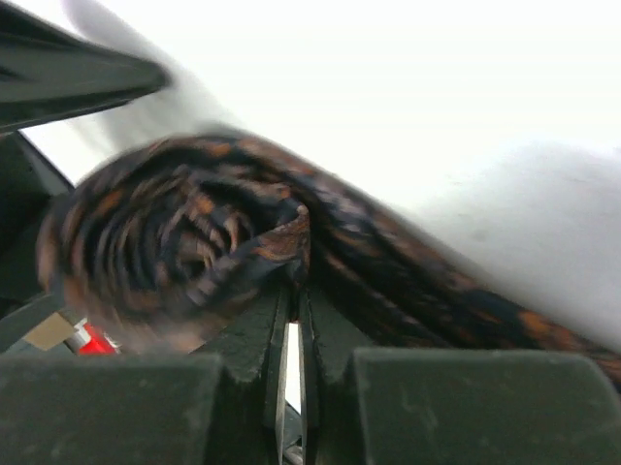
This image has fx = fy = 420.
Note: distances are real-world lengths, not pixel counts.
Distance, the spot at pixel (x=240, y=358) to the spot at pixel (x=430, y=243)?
roughly 5.5 cm

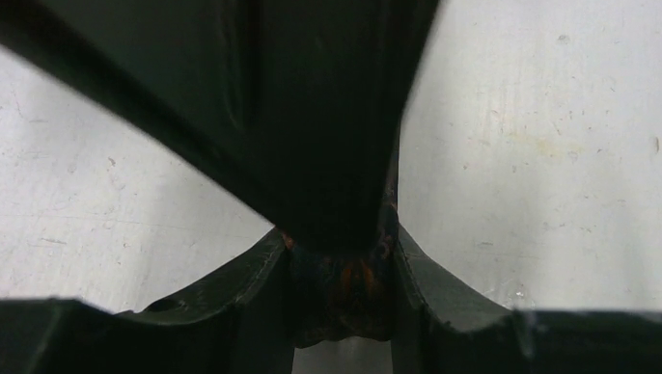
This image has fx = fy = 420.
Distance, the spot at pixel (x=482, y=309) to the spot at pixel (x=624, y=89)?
roughly 14.3 cm

